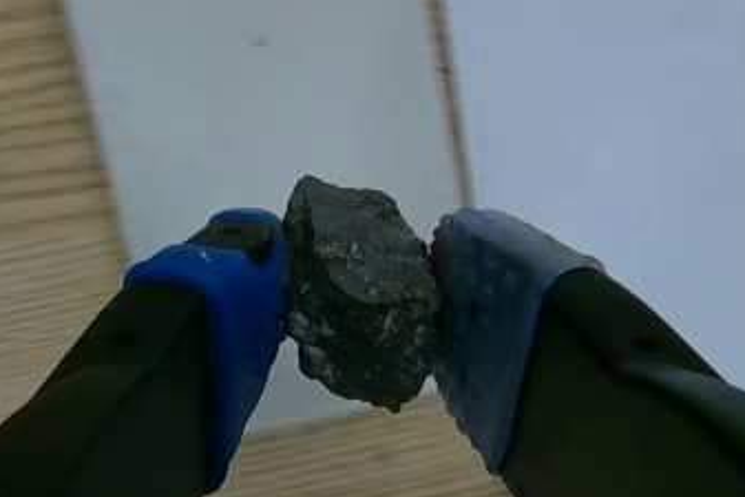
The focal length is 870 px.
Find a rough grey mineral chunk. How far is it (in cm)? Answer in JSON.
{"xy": [361, 290], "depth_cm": 13.0}
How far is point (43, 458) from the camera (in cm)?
8.2
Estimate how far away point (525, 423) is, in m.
0.120
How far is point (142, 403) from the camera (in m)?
0.095
